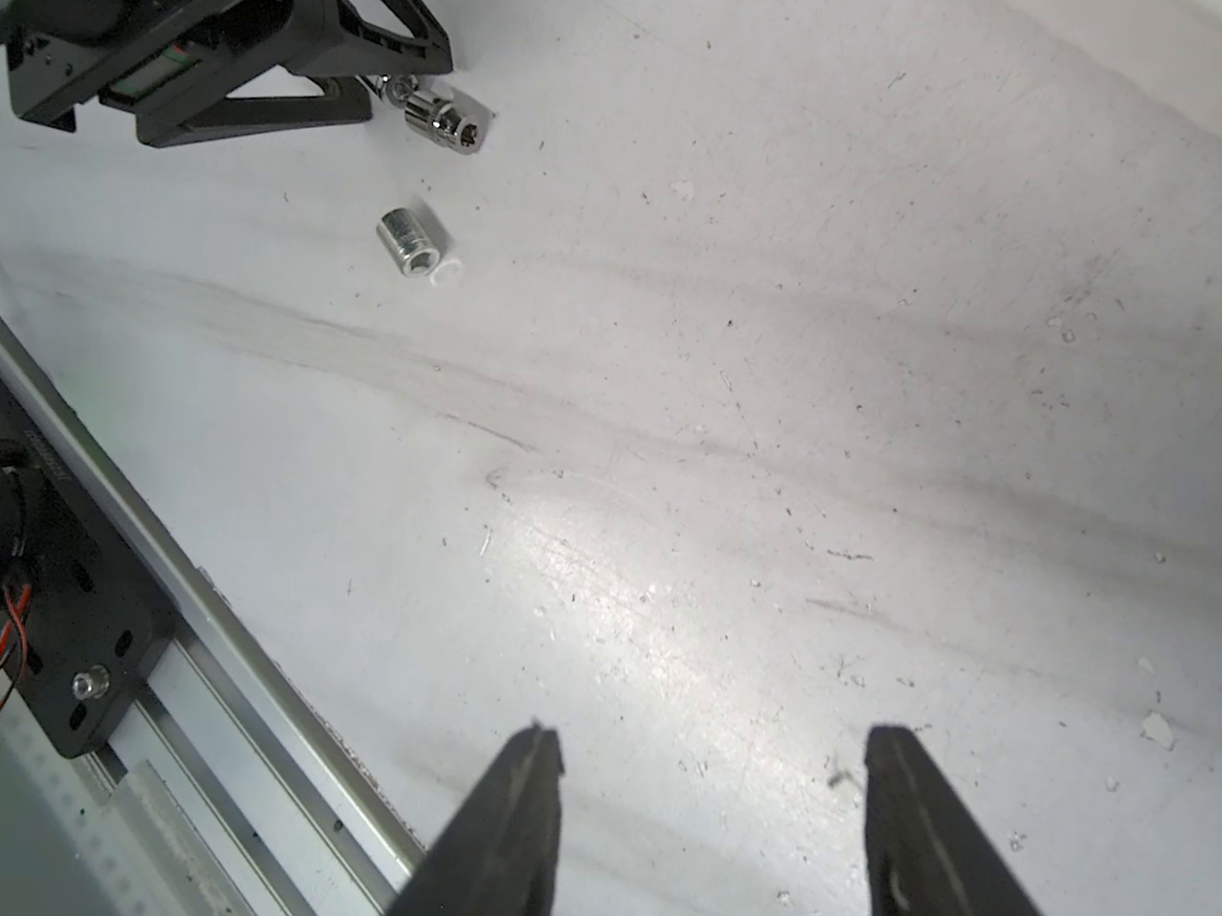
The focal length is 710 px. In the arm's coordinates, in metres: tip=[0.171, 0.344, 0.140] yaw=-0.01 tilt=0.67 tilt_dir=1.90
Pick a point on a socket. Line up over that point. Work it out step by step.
Socket: pixel (416, 244)
Where the gripper would land: (824, 610)
Error right in the image ≈ -0.145 m
Error up in the image ≈ 0.117 m
Image right, in the arm's axes = (cos(yaw), sin(yaw)) = (cos(-0.01), sin(-0.01)) = (1.000, -0.010)
Image up, in the arm's axes = (-sin(yaw), cos(yaw)) = (0.010, 1.000)
Move = error right × image right + error up × image up = -0.145 × (1.000, -0.010) + 0.117 × (0.010, 1.000) = (-0.144, 0.118) m
New position = tip + move = (0.171, 0.344) + (-0.144, 0.118) = (0.027, 0.462) m
Length of the move = √((-0.144)² + 0.118²) = 0.186 m
Lined up before moving (within 0.02 m)? 0.186 ≥ 0.02, so no
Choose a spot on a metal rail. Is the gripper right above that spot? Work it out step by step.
Metal rail: pixel (224, 693)
Where the gripper would land: (824, 610)
Error right in the image ≈ -0.233 m
Error up in the image ≈ -0.040 m
Image right, in the arm's axes = (cos(yaw), sin(yaw)) = (cos(-0.01), sin(-0.01)) = (1.000, -0.010)
Image up, in the arm's axes = (-sin(yaw), cos(yaw)) = (0.010, 1.000)
Move = error right × image right + error up × image up = -0.233 × (1.000, -0.010) + (-0.040) × (0.010, 1.000) = (-0.233, -0.038) m
New position = tip + move = (0.171, 0.344) + (-0.233, -0.038) = (-0.062, 0.306) m
Length of the move = √((-0.233)² + (-0.038)²) = 0.236 m
Lined up (within 0.02 m)? 0.236 ≥ 0.02, so no
